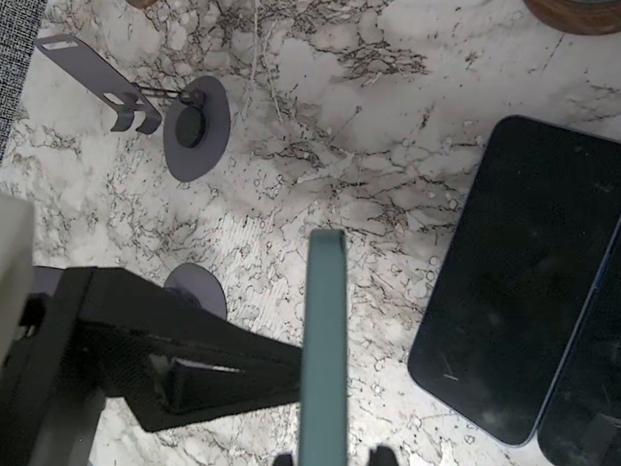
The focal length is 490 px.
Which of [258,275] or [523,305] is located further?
[258,275]

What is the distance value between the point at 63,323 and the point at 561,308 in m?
0.210

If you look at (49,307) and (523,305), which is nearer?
(49,307)

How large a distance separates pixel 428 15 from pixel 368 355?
0.198 m

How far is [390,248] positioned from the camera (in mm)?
297

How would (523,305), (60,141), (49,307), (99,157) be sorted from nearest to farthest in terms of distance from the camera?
(49,307), (523,305), (99,157), (60,141)

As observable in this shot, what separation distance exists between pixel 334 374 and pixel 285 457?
0.024 m

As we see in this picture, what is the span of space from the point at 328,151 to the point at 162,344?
8.24 inches

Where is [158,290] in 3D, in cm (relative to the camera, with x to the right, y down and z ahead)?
(-4.7, 1.6, 15.3)

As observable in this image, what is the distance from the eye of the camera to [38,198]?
1.883ft

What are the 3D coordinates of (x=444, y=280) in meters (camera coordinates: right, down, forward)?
(0.073, 0.023, 0.268)

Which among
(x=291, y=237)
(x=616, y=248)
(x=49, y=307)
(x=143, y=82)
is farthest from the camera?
(x=143, y=82)

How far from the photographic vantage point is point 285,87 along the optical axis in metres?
0.361

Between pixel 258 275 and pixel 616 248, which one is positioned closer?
pixel 616 248

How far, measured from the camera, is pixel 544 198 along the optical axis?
240 millimetres

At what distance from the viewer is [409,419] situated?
0.927 ft

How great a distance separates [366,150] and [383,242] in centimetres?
5.7

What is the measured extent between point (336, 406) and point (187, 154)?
36.8cm

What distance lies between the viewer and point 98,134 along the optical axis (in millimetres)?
510

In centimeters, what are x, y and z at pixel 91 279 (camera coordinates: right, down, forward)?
(-6.6, 1.3, 15.0)

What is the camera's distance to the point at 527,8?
0.853 feet

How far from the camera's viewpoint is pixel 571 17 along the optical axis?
0.786 ft

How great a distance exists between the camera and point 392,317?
0.963ft
